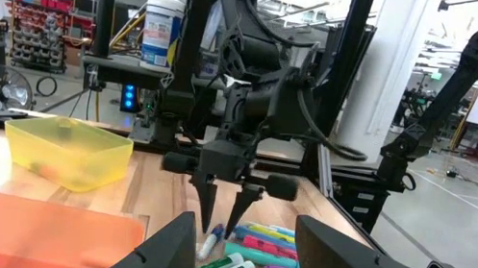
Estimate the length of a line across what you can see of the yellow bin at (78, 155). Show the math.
Physical size ~ 20.1 cm
Opposite edges: (6, 130), (125, 174)
Apparent size = sqrt((125 - 6)**2 + (174 - 130)**2) = 127 px
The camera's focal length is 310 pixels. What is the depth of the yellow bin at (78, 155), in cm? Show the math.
Distance = focal length * physical size / apparent size = 310 * 20.1 / 127 = 49.1 cm
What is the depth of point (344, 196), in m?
0.81
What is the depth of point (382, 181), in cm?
82.2
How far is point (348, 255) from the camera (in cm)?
7.4
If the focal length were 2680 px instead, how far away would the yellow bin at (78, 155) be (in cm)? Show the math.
Distance = focal length * physical size / apparent size = 2680 * 20.1 / 127 = 424.2 cm
